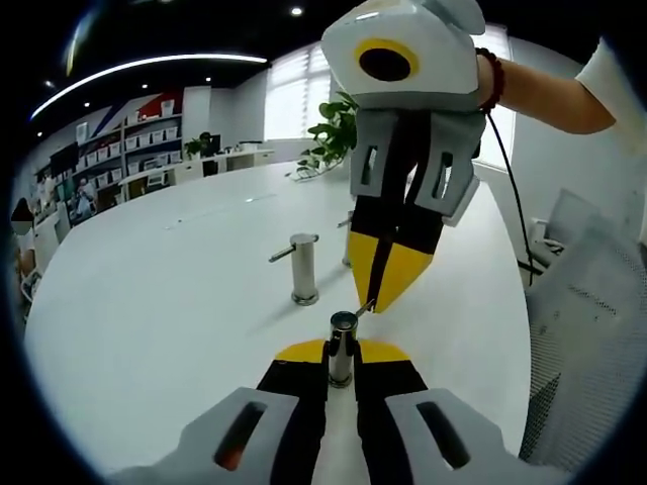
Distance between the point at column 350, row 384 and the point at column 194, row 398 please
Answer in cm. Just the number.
11.2
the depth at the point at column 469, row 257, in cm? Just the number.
29.1
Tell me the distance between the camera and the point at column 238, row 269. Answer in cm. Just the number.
23.5
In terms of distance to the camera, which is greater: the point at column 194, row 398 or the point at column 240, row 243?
point at column 240, row 243
